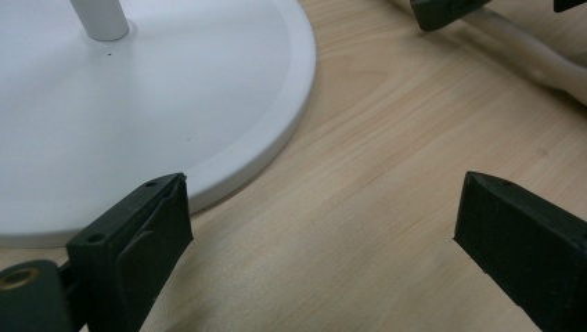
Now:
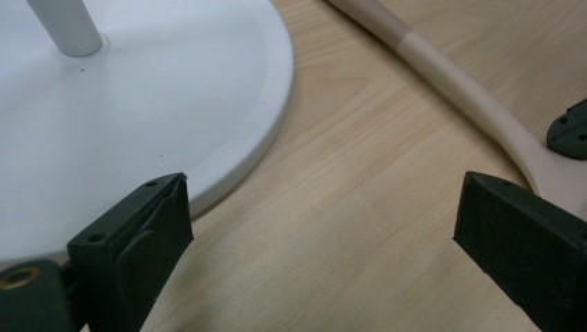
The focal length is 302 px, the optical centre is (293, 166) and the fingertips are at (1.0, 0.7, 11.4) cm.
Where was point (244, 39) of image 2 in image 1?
[267, 32]
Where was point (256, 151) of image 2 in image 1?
[279, 139]
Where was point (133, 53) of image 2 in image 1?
[159, 39]
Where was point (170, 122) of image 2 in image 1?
[194, 109]
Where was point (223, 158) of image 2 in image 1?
[246, 146]
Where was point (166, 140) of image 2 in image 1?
[190, 127]
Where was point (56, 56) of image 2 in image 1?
[84, 40]
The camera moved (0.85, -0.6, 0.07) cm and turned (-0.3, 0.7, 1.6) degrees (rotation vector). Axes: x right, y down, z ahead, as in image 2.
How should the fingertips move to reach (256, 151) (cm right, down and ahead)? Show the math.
Match in image 1: (279, 139)
Lens distortion: small
With the camera's turn undone = (279, 139) rotated by (0.3, -0.7, -1.6) degrees = (275, 138)
Shift in x = 275 - 256 = 19 px
Pixels from centre = 275 - 293 = -18 px
Depth = (focal length * move right - pixels from centre * move ahead) / shift = (302 * 0.85 - (-18) * 0.07) / 19 = (256.7 - (-1.26)) / 19 = 257.96 / 19 = 13.6 cm
Right of the camera = (x - centre x) * depth / focal length = (256 - 293) * 13.6 / 302 = -1.7 cm
Down from the camera = (y - centre y) * depth / focal length = (151 - 166) * 13.6 / 302 = -0.7 cm
Offset = (right, down, depth) - fingertips = (-1.7, -0.7, 13.6) - (1.0, 0.7, 11.4) = (-2.7, -1.4, 2.2) cm
Between the fingers? no
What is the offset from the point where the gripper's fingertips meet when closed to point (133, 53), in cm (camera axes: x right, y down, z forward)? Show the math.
Match in image 1: (159, 39)
Lens distortion: small
With the camera's turn undone = (159, 39) rotated by (0.3, -0.7, -1.6) degrees = (151, 40)
Shift in x = 151 - 133 = 18 px
Pixels from centre = 151 - 293 = -142 px
Depth = (focal length * move right - pixels from centre * move ahead) / shift = (302 * 0.85 - (-142) * 0.07) / 18 = (256.7 - (-9.94)) / 18 = 266.64 / 18 = 14.8 cm
Right of the camera = (x - centre x) * depth / focal length = (133 - 293) * 14.8 / 302 = -7.8 cm
Down from the camera = (y - centre y) * depth / focal length = (53 - 166) * 14.8 / 302 = -5.5 cm
Offset = (right, down, depth) - fingertips = (-7.8, -5.5, 14.8) - (1.0, 0.7, 11.4) = (-8.8, -6.2, 3.4) cm
Between the fingers? no
